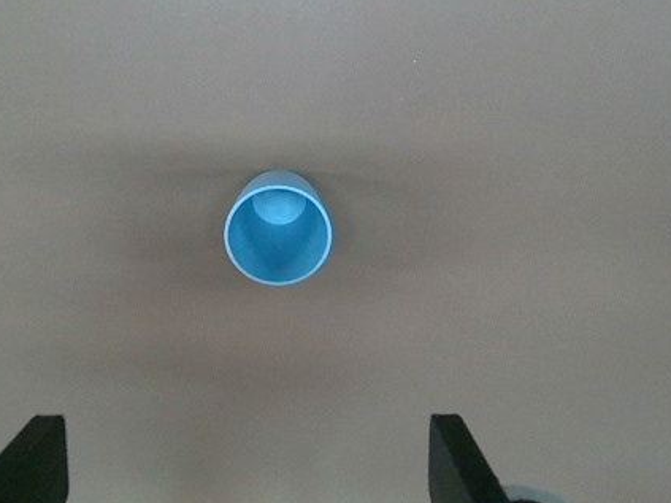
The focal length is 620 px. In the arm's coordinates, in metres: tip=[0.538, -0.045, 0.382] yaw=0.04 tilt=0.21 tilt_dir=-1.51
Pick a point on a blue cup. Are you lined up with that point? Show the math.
Blue cup: pixel (278, 229)
Where the gripper would land: (273, 137)
Offset right in the picture ~ 0.002 m
Offset up in the picture ~ -0.082 m
Picture right, in the arm's axes = (cos(yaw), sin(yaw)) = (cos(0.04), sin(0.04)) = (0.999, 0.040)
Picture up, in the arm's axes = (-sin(yaw), cos(yaw)) = (-0.040, 0.999)
Move = offset right * picture right + offset up * picture up = 0.002 * (0.999, 0.040) + (-0.082) * (-0.040, 0.999) = (0.005, -0.082) m
New position = tip + move = (0.538, -0.045) + (0.005, -0.082) = (0.543, -0.127) m
Length of the move = sqrt(0.005**2 + (-0.082)**2) = 0.082 m
Lined up (within 0.02 m)? 0.082 >= 0.02, so no
